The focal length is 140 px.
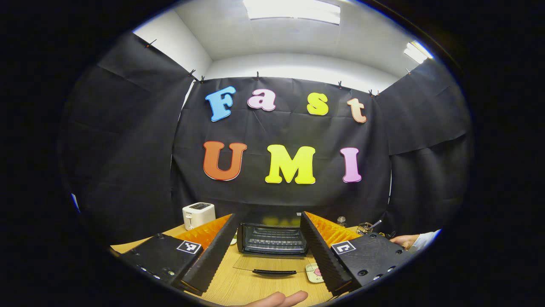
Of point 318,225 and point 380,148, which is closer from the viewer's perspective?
point 318,225

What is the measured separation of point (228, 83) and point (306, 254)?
1.35 m

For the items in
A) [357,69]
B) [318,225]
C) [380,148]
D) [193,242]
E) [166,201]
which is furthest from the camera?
[357,69]

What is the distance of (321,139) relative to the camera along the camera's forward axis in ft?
2.88

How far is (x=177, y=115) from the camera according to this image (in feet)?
2.55

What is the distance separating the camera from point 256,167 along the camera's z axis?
0.82m

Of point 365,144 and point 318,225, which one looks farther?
point 365,144

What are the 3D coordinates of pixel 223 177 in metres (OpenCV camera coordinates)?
(-0.295, 0.146, 0.804)

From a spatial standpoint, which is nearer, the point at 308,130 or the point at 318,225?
the point at 318,225

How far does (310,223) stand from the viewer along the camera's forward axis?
0.365 ft

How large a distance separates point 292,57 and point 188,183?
1.86 m

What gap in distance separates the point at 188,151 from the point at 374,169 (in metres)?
1.33

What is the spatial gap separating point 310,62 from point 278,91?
865mm

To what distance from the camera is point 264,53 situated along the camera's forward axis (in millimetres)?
1309

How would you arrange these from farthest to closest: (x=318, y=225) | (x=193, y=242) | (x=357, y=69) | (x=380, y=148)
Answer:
1. (x=357, y=69)
2. (x=380, y=148)
3. (x=318, y=225)
4. (x=193, y=242)

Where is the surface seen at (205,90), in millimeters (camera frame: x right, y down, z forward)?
(-556, -642, 937)

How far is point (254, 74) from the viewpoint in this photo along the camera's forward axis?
104.7 cm

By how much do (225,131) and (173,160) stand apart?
43.8cm

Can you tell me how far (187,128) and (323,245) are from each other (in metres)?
1.03

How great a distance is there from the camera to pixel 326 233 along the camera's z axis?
0.09m

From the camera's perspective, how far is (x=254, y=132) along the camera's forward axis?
34.94 inches

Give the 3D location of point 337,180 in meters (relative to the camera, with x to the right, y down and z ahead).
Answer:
(0.420, 0.171, 0.784)

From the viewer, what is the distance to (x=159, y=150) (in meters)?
0.65
